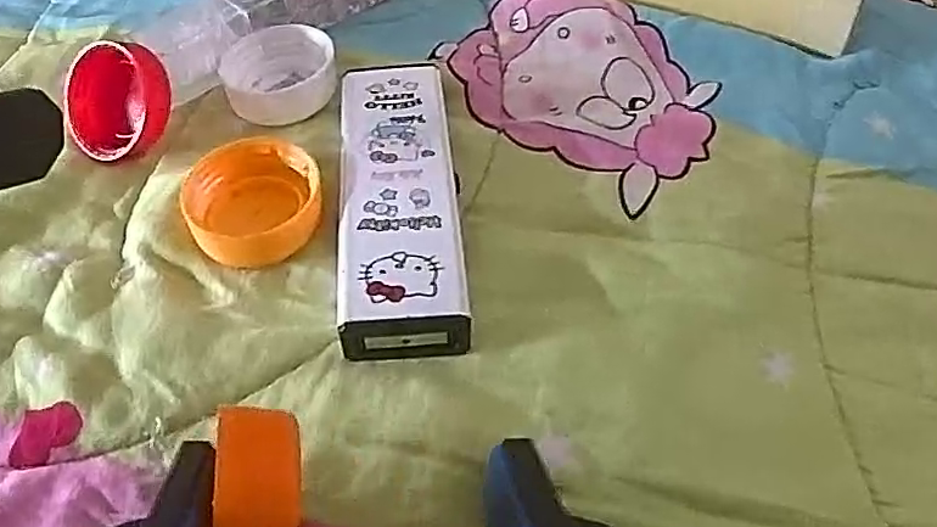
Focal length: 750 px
Shifting my gaze from the orange cap at (257,457) to the red cap at (114,88) in this shot, do my eyes move left or right? Answer: Left
If the two objects were actually the same size, which would look smaller in the image, the orange cap at (257,457) or the red cap at (114,88)? Answer: The red cap
Sweeping across the image from its right edge, which of the orange cap at (257,457) or the red cap at (114,88) would the gripper draw level with first? Answer: The orange cap
First claim: the orange cap at (257,457) is closer to the camera than the red cap at (114,88). Second claim: the red cap at (114,88) is closer to the camera than the orange cap at (257,457). Which should be rejected, the first claim or the second claim? Answer: The second claim
When packing a bag, which of the orange cap at (257,457) or the box at (399,264) is the less bulky item to fit in? Answer: The orange cap
Would the box at (399,264) fit inside a box that only just holds the orange cap at (257,457)? Answer: No
